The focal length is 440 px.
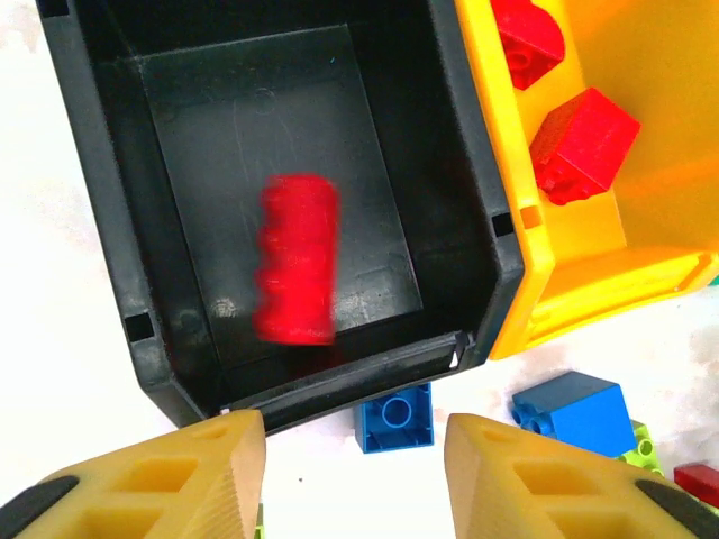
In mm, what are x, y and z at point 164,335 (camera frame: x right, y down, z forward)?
(-52, 17, 121)

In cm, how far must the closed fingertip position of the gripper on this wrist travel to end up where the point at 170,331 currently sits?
6.7

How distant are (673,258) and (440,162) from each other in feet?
0.403

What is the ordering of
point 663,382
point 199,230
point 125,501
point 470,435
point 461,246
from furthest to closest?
point 663,382 > point 199,230 > point 461,246 > point 470,435 > point 125,501

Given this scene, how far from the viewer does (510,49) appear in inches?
8.00

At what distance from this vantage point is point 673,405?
24.6cm

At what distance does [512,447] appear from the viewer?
7.4 cm

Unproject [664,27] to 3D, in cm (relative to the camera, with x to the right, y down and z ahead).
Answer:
(13.5, -10.6, 18.9)

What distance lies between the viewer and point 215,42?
0.198 meters

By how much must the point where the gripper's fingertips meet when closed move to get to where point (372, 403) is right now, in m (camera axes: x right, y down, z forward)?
(0.008, 0.022, 0.097)

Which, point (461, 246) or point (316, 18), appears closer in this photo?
point (461, 246)

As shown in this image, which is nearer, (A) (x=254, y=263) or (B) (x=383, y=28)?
(B) (x=383, y=28)

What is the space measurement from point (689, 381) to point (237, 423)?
27.2 cm

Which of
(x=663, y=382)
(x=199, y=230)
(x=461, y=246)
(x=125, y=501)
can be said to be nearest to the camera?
(x=125, y=501)

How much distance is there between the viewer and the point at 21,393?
182 mm

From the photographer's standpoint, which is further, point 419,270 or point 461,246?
point 419,270

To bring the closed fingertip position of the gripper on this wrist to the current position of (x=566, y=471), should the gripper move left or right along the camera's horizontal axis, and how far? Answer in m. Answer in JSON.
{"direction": "right", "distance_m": 0.034}

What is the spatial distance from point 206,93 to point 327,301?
11.0 cm

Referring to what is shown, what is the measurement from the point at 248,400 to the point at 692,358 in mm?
249

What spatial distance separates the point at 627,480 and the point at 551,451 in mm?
11

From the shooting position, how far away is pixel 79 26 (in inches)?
4.63

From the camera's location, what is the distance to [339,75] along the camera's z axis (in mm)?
210

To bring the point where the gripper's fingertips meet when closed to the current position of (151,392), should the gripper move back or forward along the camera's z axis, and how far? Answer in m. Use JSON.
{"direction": "forward", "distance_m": 0.027}

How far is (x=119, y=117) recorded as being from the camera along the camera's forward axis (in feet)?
0.440

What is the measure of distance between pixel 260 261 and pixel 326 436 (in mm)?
87

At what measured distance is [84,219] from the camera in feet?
0.619

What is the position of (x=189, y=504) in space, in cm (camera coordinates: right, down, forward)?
(-2.1, 3.1, 5.8)
